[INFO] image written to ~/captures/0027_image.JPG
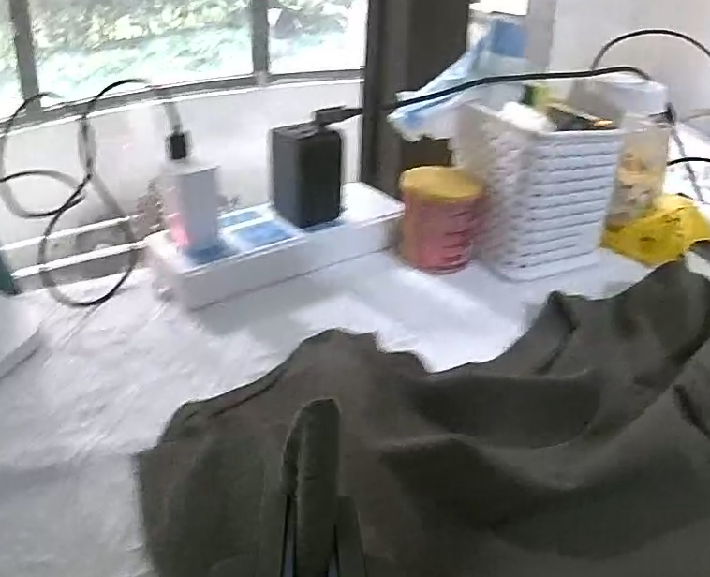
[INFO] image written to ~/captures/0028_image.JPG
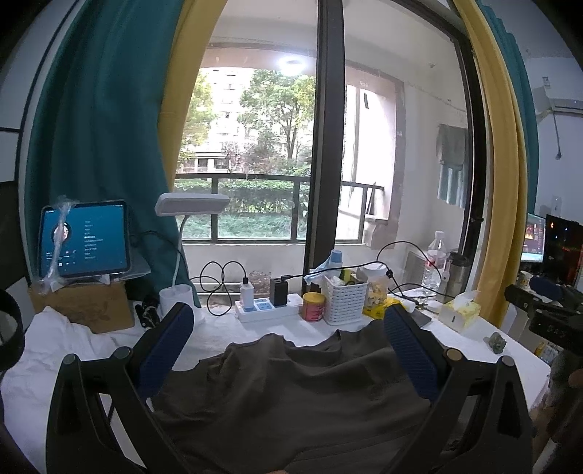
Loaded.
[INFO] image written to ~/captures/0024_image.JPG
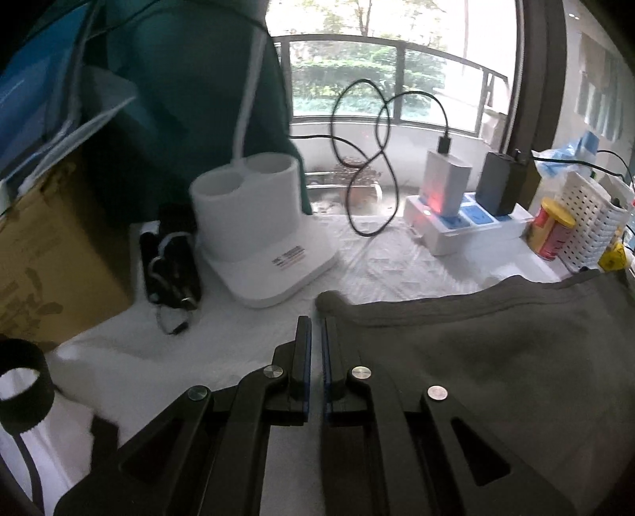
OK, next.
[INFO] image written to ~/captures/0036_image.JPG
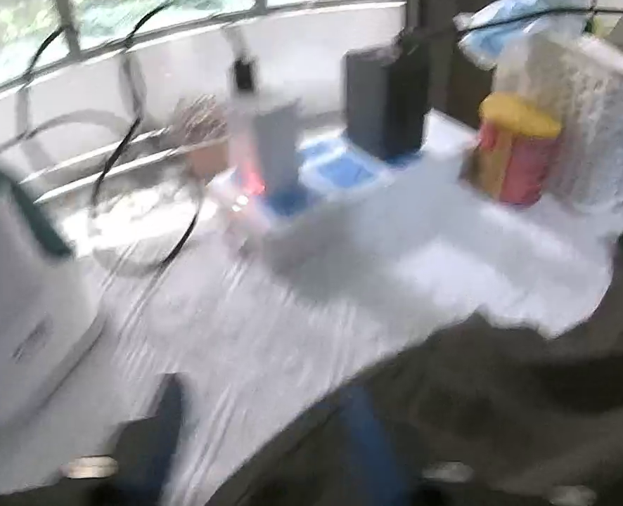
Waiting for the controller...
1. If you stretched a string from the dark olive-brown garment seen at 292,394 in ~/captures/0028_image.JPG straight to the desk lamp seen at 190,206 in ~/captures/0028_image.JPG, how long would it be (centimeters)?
36.6 centimeters
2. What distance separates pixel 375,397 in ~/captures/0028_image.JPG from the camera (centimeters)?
29.6 centimeters
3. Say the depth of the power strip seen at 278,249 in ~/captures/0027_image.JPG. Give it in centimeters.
37.4 centimeters
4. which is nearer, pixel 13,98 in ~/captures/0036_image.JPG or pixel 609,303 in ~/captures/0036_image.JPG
pixel 609,303 in ~/captures/0036_image.JPG
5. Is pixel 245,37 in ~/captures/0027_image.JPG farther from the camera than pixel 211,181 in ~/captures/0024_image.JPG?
yes
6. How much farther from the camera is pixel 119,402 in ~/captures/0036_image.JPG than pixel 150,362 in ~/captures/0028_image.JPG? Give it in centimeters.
11.3 centimeters
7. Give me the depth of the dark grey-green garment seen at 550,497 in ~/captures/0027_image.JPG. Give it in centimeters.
21.9 centimeters
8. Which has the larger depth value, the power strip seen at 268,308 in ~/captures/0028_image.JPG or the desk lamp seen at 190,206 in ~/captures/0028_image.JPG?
the power strip
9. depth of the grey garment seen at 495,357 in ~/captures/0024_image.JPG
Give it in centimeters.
12.7 centimeters
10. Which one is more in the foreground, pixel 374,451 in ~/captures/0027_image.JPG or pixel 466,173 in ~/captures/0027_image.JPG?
pixel 374,451 in ~/captures/0027_image.JPG
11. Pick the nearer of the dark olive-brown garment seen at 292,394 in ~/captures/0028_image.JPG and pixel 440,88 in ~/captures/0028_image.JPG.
the dark olive-brown garment seen at 292,394 in ~/captures/0028_image.JPG
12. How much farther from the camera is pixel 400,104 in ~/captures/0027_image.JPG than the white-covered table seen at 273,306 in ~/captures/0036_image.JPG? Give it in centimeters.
18.2 centimeters
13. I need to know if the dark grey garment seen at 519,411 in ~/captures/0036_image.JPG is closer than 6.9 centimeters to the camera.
no
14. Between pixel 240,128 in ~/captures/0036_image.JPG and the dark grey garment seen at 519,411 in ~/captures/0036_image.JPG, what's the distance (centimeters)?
19.4 centimeters
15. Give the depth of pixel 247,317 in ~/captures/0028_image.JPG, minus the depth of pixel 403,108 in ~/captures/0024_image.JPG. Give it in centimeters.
-90.2 centimeters
